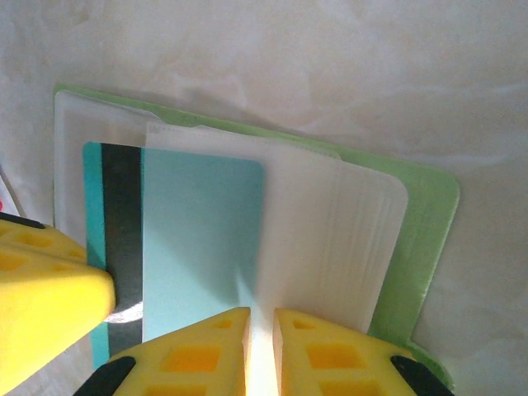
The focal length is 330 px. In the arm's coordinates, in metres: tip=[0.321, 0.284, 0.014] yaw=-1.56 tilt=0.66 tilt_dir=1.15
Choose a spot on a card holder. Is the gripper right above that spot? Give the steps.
Card holder: pixel (429, 223)
Spot straight below the gripper: (267, 322)
Gap right in the picture ≈ 0.039 m
Gap up in the picture ≈ 0.036 m
Picture right, in the arm's axes = (cos(yaw), sin(yaw)) = (cos(-1.56), sin(-1.56)) = (0.011, -1.000)
Picture up, in the arm's axes = (-sin(yaw), cos(yaw)) = (1.000, 0.011)
Move = gap right × picture right + gap up × picture up = 0.039 × (0.011, -1.000) + 0.036 × (1.000, 0.011) = (0.036, -0.039) m
New position = tip + move = (0.321, 0.284) + (0.036, -0.039) = (0.357, 0.245) m
Distance to move = √(0.036² + (-0.039)²) = 0.053 m
Lined up (within 0.02 m)? 0.053 ≥ 0.02, so no
